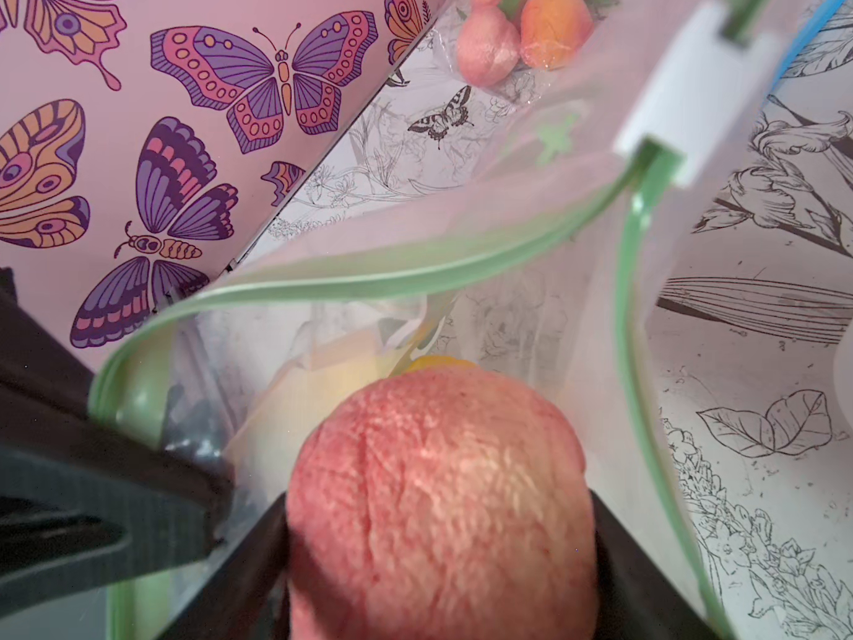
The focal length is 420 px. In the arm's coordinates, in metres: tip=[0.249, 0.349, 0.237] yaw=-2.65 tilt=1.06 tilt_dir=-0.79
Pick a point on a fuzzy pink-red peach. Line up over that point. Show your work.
Fuzzy pink-red peach: pixel (441, 507)
Going straight down, the gripper lands at: (438, 517)
Error right in the image ≈ 0.014 m
Error up in the image ≈ 0.001 m
Image right, in the arm's axes = (cos(yaw), sin(yaw)) = (cos(-2.65), sin(-2.65)) = (-0.882, -0.472)
Image up, in the arm's axes = (-sin(yaw), cos(yaw)) = (0.472, -0.882)
Move = error right × image right + error up × image up = 0.014 × (-0.882, -0.472) + 0.001 × (0.472, -0.882) = (-0.012, -0.007) m
New position = tip + move = (0.249, 0.349) + (-0.012, -0.007) = (0.237, 0.342) m
Length of the move = √((-0.012)² + (-0.007)²) = 0.014 m
Lined up before the move (within 0.02 m)? 0.014 < 0.02, so yes
